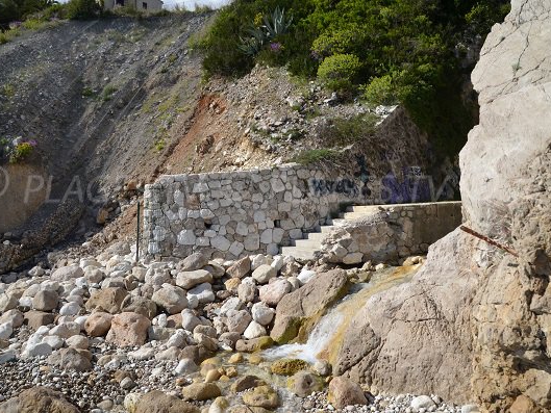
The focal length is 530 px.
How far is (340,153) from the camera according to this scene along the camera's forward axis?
37.1 feet

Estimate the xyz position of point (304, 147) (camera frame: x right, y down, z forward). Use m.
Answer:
(0.64, -1.30, 11.63)

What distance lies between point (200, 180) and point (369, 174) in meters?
3.68

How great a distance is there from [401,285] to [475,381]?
154cm

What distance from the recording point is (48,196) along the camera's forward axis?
1582 cm

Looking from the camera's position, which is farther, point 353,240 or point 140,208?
point 140,208

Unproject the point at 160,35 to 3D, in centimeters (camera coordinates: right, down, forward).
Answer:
(-498, -743, 2290)

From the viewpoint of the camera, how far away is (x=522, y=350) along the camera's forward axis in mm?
4579

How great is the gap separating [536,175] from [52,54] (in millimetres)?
21540

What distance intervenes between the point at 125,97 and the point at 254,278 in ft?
42.2

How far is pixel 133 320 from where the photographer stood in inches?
299

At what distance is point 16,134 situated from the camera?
54.6 ft

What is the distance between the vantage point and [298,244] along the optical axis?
10.2m

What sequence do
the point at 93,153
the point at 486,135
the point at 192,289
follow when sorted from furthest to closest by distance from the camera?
1. the point at 93,153
2. the point at 192,289
3. the point at 486,135

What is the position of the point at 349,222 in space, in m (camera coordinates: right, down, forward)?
(1.37, 0.29, 9.81)

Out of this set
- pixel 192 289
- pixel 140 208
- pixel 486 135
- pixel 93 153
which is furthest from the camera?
pixel 93 153

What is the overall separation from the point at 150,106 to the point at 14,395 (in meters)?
13.7

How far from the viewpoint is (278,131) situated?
40.2ft

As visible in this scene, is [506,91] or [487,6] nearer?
[506,91]

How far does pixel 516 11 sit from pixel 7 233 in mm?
13384

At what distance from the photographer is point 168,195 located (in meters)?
10.7

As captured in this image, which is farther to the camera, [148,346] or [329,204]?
[329,204]

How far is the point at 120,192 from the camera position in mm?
14959
